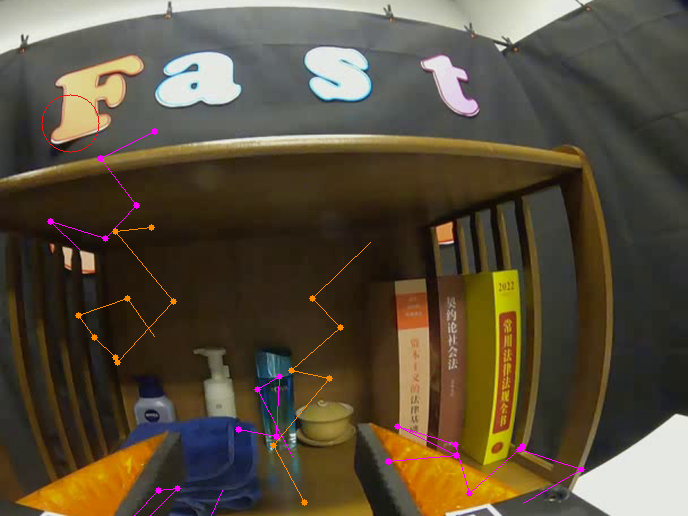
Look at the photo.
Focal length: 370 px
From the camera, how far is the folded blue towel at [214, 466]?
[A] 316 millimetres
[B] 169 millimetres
[A] 316 millimetres
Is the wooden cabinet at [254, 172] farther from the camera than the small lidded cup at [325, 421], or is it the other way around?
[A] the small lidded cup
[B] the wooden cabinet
[A] the small lidded cup
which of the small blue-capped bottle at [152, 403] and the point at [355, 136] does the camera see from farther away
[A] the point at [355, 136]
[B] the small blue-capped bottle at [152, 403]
[B] the small blue-capped bottle at [152, 403]
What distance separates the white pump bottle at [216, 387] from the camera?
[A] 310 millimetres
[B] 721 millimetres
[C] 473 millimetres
[C] 473 millimetres
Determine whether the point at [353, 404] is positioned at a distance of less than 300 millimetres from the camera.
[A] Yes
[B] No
[B] No
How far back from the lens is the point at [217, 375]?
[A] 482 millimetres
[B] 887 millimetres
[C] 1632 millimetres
[A] 482 millimetres
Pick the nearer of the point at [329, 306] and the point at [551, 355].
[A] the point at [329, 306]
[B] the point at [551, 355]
[A] the point at [329, 306]
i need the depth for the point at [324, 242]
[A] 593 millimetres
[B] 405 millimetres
[A] 593 millimetres
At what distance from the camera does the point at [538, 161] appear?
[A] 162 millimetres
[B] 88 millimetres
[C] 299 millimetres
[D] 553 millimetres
[C] 299 millimetres
